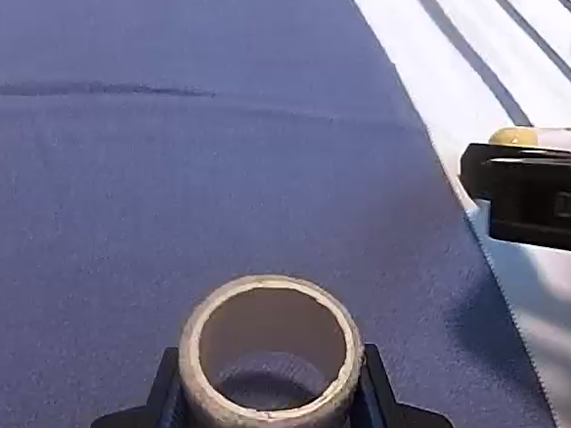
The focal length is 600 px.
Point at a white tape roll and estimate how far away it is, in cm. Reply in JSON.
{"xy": [252, 314], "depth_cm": 11.9}
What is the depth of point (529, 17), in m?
0.32
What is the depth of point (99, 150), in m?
0.19
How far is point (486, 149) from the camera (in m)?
0.19
